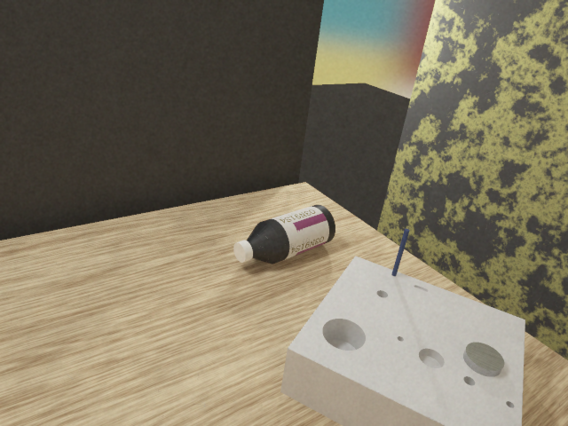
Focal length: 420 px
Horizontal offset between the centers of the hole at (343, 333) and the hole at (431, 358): 90 millimetres
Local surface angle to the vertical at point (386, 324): 90°
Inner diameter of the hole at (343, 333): 46 millimetres
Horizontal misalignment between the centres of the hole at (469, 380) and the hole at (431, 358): 39 millimetres
